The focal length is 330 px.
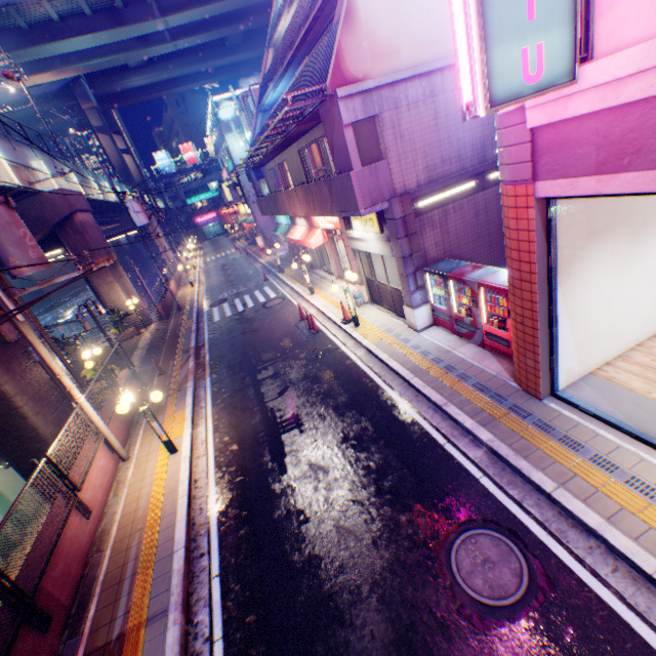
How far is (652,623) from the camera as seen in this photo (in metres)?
3.93

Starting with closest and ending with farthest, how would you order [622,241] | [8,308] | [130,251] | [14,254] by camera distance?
[622,241]
[14,254]
[8,308]
[130,251]

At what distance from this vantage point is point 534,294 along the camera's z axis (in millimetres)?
6062

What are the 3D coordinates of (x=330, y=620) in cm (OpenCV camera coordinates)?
(4, 440, 493)

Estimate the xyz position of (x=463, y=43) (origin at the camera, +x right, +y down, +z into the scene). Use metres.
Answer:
(1.42, -2.96, 3.42)

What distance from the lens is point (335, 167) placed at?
388 inches

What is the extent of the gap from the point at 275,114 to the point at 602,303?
49.8 feet

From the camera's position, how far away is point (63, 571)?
245 inches

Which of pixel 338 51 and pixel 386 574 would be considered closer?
pixel 386 574

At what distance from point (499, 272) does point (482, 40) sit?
6.03 metres

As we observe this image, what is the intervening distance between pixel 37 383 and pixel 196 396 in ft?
15.2

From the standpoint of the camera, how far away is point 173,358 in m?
16.0

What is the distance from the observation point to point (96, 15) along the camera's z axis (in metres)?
30.2

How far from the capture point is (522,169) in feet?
17.3

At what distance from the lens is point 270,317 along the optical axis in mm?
17609

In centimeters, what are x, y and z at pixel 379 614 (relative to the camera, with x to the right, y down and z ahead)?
(76, 420, 481)

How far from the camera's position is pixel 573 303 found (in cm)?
649

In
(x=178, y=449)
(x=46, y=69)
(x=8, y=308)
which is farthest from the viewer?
(x=46, y=69)

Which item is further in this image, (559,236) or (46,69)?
(46,69)

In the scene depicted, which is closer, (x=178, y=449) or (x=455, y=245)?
(x=178, y=449)

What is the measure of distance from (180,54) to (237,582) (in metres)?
61.7

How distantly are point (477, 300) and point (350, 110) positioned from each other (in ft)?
19.3

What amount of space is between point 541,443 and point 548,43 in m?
6.10
